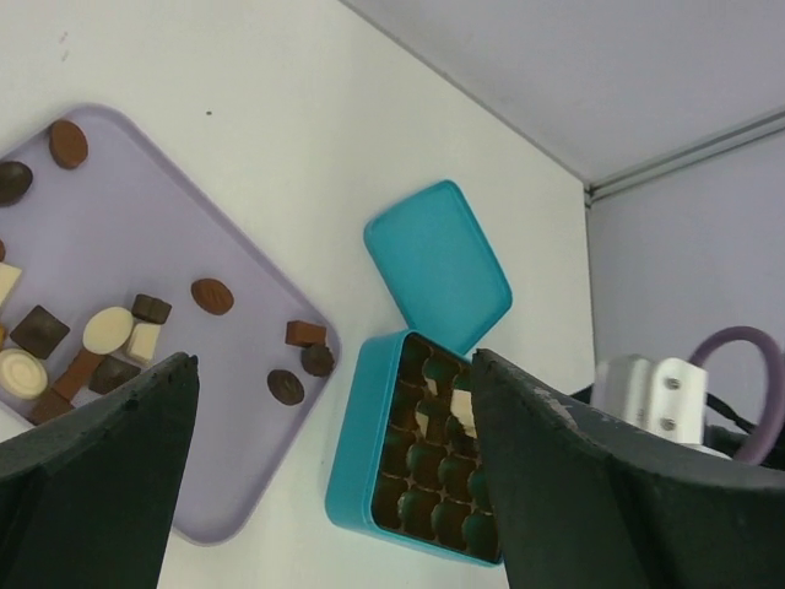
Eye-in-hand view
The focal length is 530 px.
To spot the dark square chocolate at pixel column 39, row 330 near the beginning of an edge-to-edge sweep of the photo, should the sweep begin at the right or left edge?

left

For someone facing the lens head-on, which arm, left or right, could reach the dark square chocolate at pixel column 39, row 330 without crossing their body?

right

